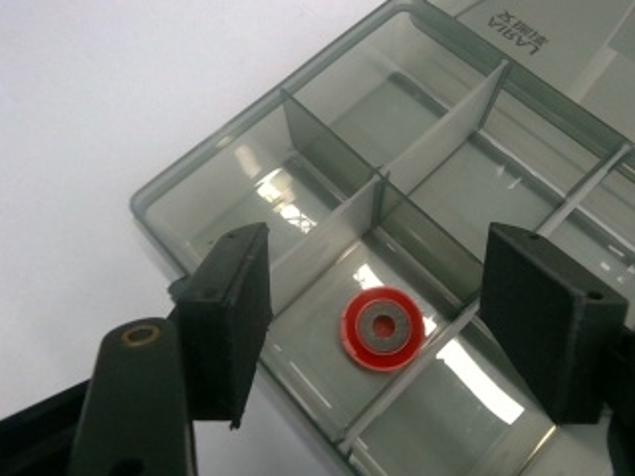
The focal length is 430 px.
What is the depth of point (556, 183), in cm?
17.6
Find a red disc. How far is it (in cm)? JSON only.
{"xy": [381, 357], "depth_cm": 14.9}
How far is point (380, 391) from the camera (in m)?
0.151
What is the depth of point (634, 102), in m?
0.190
